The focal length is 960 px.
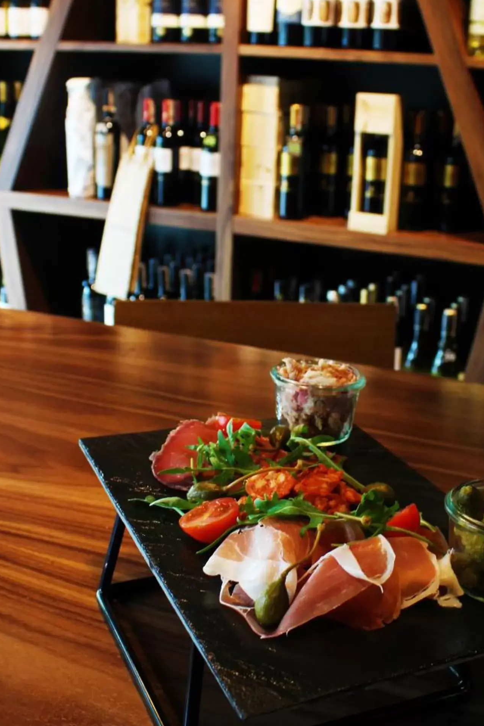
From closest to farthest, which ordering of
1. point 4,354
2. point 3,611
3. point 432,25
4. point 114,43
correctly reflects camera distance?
point 3,611
point 4,354
point 432,25
point 114,43

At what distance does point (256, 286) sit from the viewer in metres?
2.50

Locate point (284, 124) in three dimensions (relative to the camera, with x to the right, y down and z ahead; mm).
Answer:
(104, -590, 2341)

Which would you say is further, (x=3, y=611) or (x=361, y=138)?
(x=361, y=138)

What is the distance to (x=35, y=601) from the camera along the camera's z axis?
74 cm

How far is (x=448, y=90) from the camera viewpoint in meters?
2.08

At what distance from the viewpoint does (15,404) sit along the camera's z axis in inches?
45.8

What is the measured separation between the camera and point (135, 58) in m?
2.81

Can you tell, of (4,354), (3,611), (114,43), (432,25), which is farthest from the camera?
(114,43)

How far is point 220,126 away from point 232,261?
1.13 feet

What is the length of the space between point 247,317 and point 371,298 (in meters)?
0.93

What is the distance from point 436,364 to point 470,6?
863 millimetres

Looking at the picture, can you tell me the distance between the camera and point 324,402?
888mm

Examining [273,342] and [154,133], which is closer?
[273,342]

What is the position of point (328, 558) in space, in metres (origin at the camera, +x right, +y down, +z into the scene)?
(0.05, 0.12, 0.59)

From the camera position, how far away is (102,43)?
252 cm

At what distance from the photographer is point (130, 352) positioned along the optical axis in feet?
4.54

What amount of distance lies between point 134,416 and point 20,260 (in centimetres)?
182

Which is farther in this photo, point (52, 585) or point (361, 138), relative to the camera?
point (361, 138)

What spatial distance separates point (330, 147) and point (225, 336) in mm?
974

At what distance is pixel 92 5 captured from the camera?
2.61m

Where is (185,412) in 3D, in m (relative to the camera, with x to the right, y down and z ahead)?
(-0.07, 0.06, 1.13)

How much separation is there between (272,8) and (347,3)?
0.19 m
